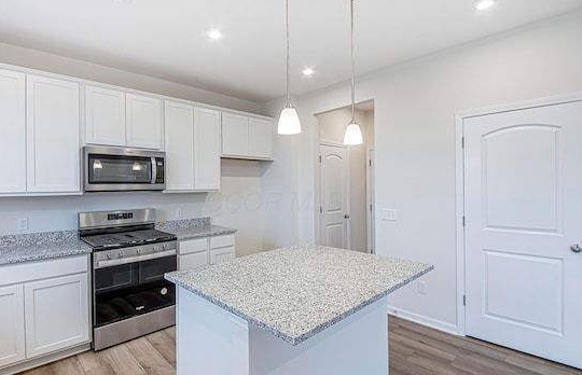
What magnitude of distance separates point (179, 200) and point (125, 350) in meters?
1.77

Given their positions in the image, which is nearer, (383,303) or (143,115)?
(383,303)

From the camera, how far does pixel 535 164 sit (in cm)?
268

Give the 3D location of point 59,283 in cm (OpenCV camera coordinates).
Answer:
(-189, 79, 243)

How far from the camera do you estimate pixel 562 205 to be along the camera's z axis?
256cm

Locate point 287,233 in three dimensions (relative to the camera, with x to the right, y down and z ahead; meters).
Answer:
(-0.06, 0.66, 4.48)

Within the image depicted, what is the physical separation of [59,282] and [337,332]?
226cm

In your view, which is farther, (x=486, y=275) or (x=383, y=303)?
(x=486, y=275)

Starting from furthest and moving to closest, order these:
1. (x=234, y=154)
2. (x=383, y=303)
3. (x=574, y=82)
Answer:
1. (x=234, y=154)
2. (x=574, y=82)
3. (x=383, y=303)

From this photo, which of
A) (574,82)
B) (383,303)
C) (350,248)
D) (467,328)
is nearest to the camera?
(383,303)

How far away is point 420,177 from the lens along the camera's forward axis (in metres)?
3.29

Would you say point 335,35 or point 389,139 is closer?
point 335,35

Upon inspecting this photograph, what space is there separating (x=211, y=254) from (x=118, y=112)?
5.86ft

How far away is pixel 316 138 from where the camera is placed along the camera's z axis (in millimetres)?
4341

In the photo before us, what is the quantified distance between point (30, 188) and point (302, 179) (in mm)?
3023

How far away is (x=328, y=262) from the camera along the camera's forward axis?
2098 mm

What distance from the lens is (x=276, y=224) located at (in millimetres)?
4642

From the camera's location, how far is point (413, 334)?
10.00 feet

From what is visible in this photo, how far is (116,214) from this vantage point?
3.23m

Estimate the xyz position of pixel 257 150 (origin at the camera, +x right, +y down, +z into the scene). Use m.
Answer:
(-0.48, -0.51, 4.37)

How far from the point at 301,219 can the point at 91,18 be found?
317cm

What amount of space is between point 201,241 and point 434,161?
259 cm

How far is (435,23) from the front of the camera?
8.65 feet
